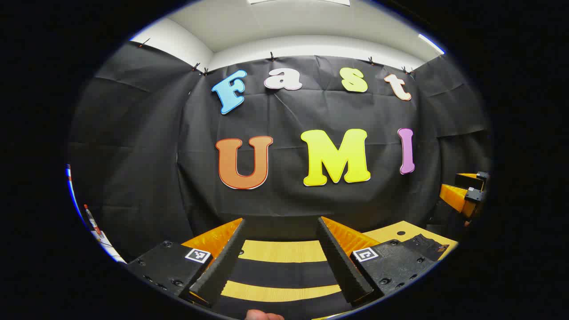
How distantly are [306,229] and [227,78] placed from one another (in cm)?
113.0

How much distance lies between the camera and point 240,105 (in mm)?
708

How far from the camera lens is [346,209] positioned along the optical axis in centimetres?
65.7

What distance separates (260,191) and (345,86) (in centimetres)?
84.8

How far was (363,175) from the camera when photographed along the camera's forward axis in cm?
65.6

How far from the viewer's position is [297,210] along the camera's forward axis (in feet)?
2.202

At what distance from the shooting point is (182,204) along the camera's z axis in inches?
23.88

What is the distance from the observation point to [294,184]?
0.673 metres

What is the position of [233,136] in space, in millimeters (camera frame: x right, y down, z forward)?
(-262, -159, 695)

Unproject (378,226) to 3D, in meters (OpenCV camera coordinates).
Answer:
(0.554, 0.425, 0.620)

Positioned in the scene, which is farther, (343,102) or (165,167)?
(343,102)

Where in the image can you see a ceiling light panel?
[342,1]

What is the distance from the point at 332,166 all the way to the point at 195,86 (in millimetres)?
1041

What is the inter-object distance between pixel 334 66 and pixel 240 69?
643 mm

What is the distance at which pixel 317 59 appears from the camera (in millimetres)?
731

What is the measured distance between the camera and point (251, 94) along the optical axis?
71.2 centimetres
